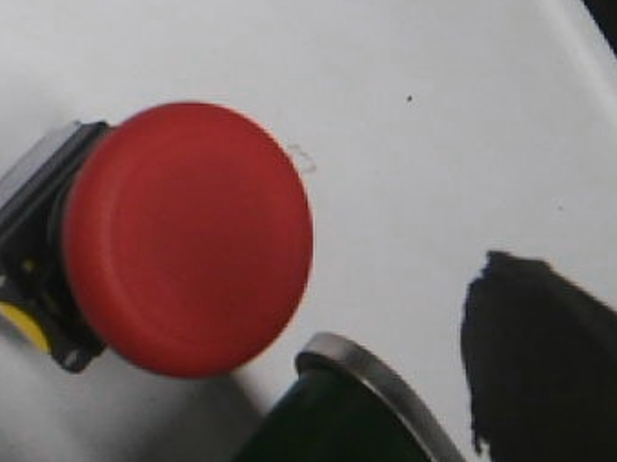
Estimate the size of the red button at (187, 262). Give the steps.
True size ≈ 3.8 cm
Opposite edges: (187, 104), (187, 375)
Size in the image = 375 - 104 = 271 px
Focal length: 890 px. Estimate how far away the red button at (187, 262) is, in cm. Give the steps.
Distance from the camera = focal length × true size / size in the image = 890 × 3.8 / 271 = 12.5 cm
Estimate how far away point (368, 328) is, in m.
0.228
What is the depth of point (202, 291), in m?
0.124
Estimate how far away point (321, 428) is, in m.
0.142
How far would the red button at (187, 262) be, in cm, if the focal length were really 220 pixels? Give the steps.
Distance from the camera = focal length × true size / size in the image = 220 × 3.8 / 271 = 3.1 cm
